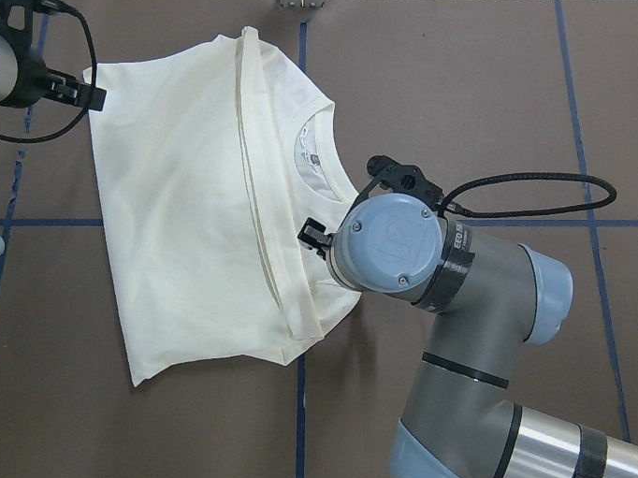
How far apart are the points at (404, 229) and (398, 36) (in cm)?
63.5
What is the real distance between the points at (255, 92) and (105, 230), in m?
0.293
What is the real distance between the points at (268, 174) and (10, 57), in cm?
34.7
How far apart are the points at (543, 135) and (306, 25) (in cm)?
40.0
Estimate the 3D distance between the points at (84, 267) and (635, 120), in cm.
81.8
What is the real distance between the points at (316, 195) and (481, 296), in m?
0.426
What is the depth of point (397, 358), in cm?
83.1
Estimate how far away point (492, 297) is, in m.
0.525
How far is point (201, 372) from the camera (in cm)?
82.4
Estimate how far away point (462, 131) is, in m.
0.951
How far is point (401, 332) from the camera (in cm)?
84.8
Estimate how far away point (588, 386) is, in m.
0.821
